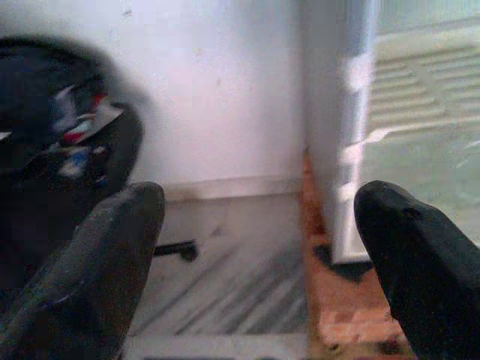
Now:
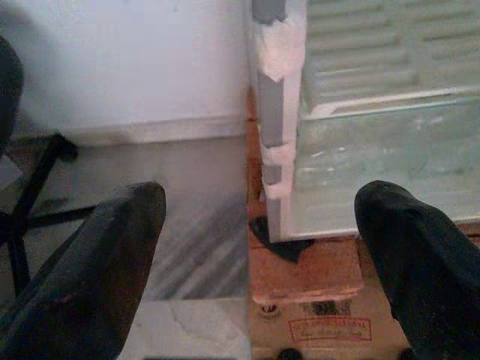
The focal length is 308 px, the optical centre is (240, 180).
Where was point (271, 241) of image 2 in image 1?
[334, 261]
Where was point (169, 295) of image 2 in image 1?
[231, 331]
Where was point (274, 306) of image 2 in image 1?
[336, 344]
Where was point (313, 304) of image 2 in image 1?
[376, 344]
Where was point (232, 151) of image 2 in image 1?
[286, 206]
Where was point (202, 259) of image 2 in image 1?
[263, 297]
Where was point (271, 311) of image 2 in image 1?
[333, 349]
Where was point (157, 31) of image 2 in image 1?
[237, 105]
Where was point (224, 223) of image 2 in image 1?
[282, 266]
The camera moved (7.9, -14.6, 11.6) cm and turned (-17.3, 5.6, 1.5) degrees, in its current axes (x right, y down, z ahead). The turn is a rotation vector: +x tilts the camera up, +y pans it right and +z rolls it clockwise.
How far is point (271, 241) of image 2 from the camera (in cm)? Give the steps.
Same point in image 1: (334, 261)
Lens distortion: small
With the camera's turn undone = (334, 261) rotated by (17.3, -5.6, -1.5) degrees = (300, 163)
Parallax in y = 163 - 241 = -78 px
Pixels from centre = 163 - 180 = -17 px
Depth = (focal length · move down - pixels from centre · move ahead) / parallax = (308 · (-14.6) - (-17) · 11.6) / (-78) = (-4496.8 - (-197.2)) / (-78) = -4299.6 / (-78) = 55.1 cm
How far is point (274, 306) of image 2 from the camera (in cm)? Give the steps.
Same point in image 1: (336, 344)
Lens distortion: small
With the camera's turn undone = (336, 344) rotated by (17.3, -5.6, -1.5) degrees = (298, 234)
Parallax in y = 234 - 306 = -72 px
Pixels from centre = 234 - 180 = 54 px
Depth = (focal length · move down - pixels from centre · move ahead) / parallax = (308 · (-14.6) - 54 · 11.6) / (-72) = (-4496.8 - 626.4) / (-72) = -5123.2 / (-72) = 71.2 cm
